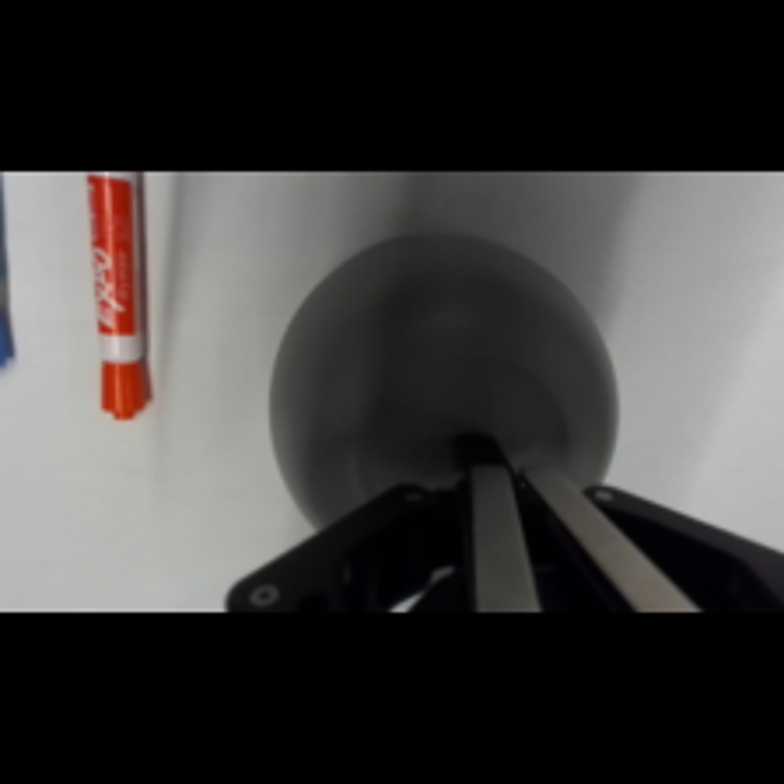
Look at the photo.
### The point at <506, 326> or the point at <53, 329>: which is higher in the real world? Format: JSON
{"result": "point at <506, 326>"}

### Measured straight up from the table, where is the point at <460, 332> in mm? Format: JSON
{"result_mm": 68}

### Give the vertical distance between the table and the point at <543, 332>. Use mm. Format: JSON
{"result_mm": 62}

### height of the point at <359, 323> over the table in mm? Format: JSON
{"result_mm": 57}

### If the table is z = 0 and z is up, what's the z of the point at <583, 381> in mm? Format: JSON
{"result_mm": 62}

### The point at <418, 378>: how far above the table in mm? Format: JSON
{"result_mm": 73}

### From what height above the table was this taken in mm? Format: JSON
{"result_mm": 212}

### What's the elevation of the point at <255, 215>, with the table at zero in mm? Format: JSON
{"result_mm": 0}

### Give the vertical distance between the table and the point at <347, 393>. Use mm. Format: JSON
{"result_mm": 68}

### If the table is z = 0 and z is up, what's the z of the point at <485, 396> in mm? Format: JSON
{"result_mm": 76}

